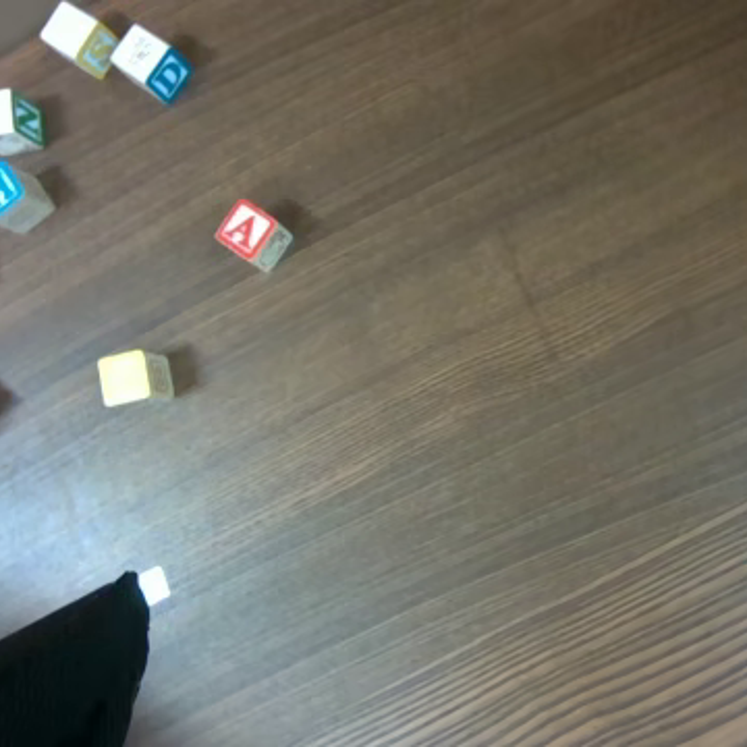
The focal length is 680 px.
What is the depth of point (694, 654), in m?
0.40
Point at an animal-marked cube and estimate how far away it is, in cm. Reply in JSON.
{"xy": [254, 235], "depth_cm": 41.4}
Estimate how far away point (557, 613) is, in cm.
40.5
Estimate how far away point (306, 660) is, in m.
0.41
